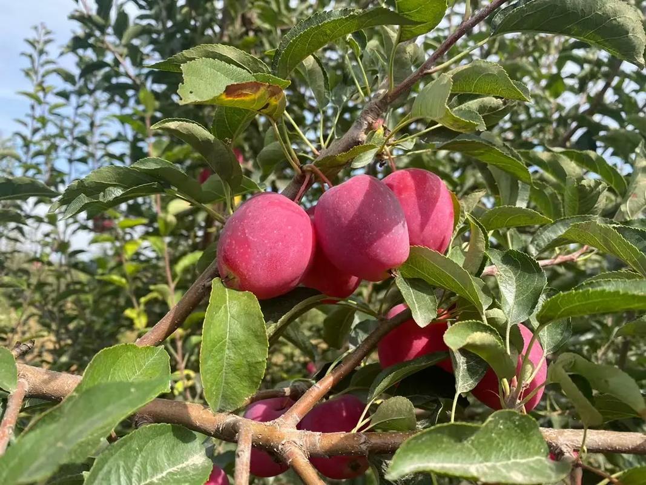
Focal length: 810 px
**Question:** Depth estimate for the serrated leaf at column 327, row 34, please. (Unit: meters)
**Answer:** Approximately 0.417 meters.

**Question:** Depth estimate for the cluster of apples at column 335, row 234, please. (Unit: meters)
**Answer:** Approximately 0.421 meters.

**Question:** Depth estimate for the red apple at column 266, row 246, please. (Unit: meters)
**Answer:** Approximately 0.412 meters.

